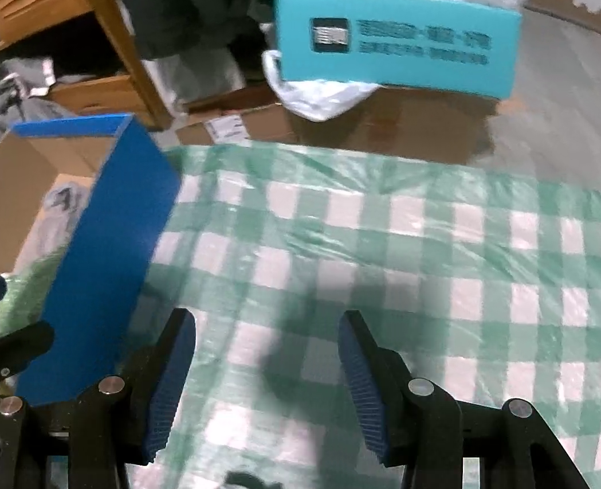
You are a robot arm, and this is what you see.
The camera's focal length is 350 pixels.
1. What's the depth to point (270, 236)?
31.8cm or so.
2. Tell me how far into the scene point (260, 414) sits, measured from the camera.
Around 25.8cm.
3. Distance of the checked worktop at (509, 273) from camera < 60cm? Answer yes or no.
yes
4. is point (376, 39) behind point (446, 355) depth-wise
Answer yes or no.
yes
